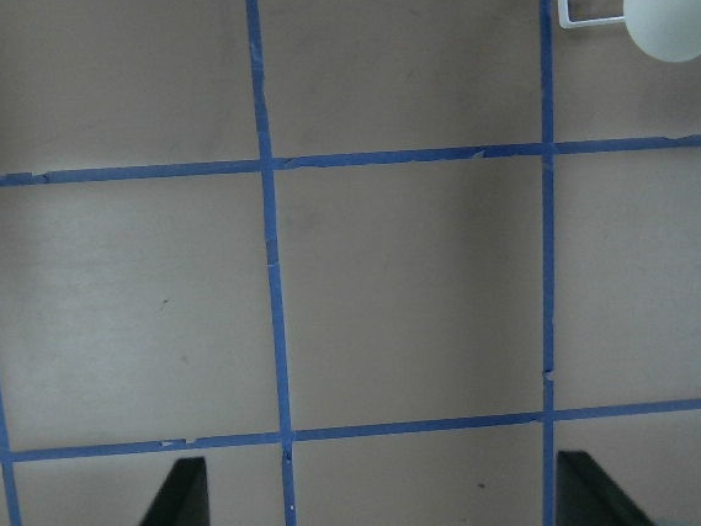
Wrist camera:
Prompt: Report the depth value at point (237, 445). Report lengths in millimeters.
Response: 509 mm from the camera.

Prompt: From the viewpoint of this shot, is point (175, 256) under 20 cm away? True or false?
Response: false

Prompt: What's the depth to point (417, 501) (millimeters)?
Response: 532 mm or so.

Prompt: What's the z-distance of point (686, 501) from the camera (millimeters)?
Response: 553 mm, roughly.

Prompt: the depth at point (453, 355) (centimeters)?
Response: That's 51.2 cm.

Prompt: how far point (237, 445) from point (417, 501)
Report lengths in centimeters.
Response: It comes to 17.4 cm.

